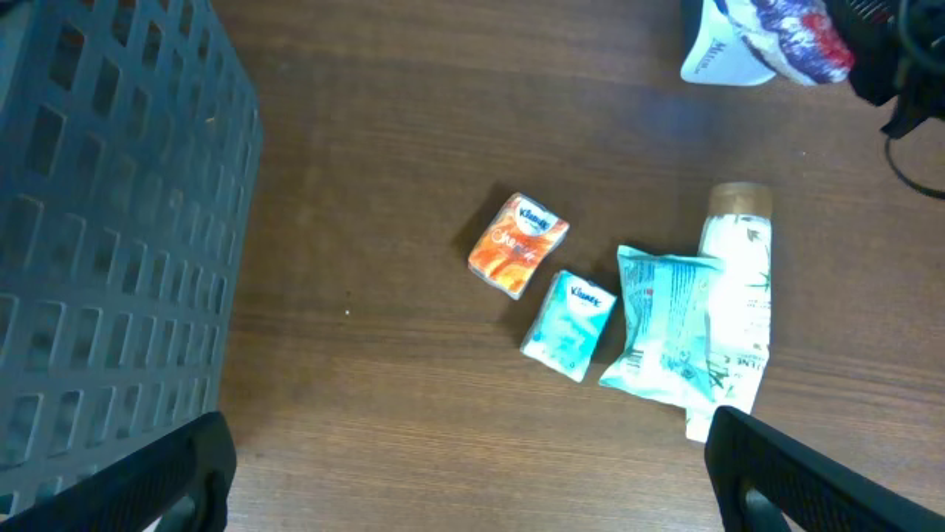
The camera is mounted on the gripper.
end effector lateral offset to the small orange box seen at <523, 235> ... 4.0 cm to the right
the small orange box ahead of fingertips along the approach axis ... 29.6 cm
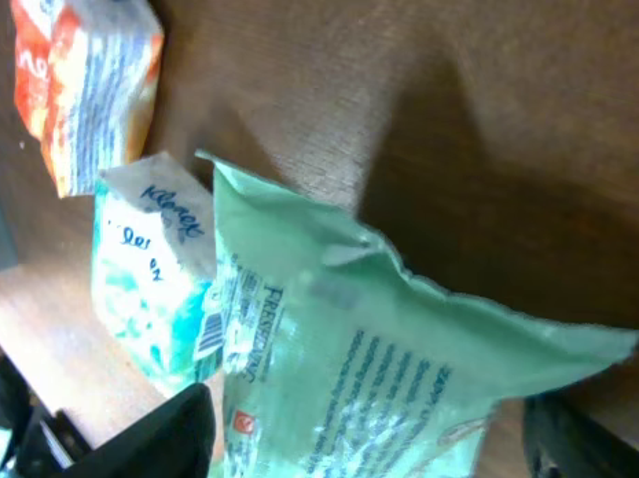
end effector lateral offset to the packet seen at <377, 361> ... 0.2 cm to the right
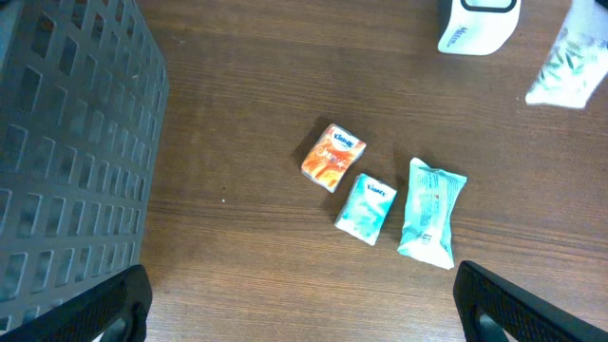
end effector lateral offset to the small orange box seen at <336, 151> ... 4.0 cm to the right
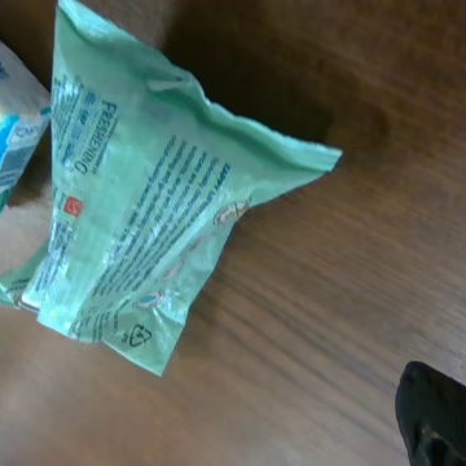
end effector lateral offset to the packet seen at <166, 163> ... 0.3 cm to the left
